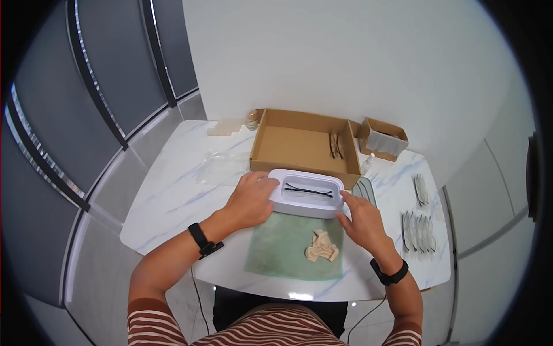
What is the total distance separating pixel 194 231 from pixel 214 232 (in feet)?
0.147

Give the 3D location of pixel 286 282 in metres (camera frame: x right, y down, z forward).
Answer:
(0.041, 0.259, 0.378)

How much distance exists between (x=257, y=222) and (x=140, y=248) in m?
0.399

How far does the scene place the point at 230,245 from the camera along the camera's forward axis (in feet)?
1.422

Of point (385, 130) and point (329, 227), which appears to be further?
point (385, 130)

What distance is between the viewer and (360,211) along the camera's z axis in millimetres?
317

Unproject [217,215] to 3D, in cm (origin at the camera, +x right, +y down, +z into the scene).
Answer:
(-10.7, 8.0, 34.6)

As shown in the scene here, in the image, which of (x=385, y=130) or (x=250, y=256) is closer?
(x=250, y=256)

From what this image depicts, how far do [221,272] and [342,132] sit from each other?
63.0 centimetres

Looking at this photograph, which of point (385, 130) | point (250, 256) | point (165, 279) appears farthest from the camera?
point (385, 130)

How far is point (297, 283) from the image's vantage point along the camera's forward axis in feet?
1.227

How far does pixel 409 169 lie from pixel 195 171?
837 millimetres

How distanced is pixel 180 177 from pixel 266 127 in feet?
1.236

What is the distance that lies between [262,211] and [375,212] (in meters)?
0.240

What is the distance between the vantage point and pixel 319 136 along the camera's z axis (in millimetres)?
660

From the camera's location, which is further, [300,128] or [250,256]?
[300,128]

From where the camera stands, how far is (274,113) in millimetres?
637

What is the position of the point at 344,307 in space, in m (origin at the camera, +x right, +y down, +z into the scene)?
(0.261, 0.456, 0.454)

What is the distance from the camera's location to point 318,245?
412mm

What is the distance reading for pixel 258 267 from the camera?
1.318 feet

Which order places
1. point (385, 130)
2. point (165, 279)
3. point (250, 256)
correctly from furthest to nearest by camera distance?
point (385, 130) > point (250, 256) > point (165, 279)

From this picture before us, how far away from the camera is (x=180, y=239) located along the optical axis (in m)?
0.301

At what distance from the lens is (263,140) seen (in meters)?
0.638
